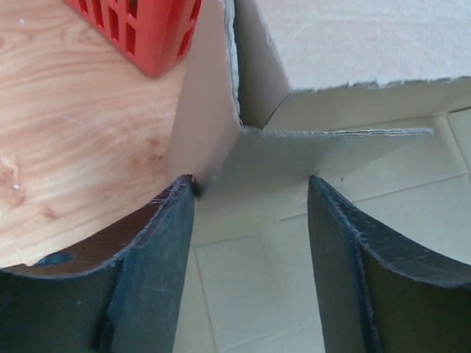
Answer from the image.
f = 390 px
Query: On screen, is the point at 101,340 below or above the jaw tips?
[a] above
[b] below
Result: b
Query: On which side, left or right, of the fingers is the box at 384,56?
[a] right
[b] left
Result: a
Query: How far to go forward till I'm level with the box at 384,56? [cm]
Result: 0.6 centimeters
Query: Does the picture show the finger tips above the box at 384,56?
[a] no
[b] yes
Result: a
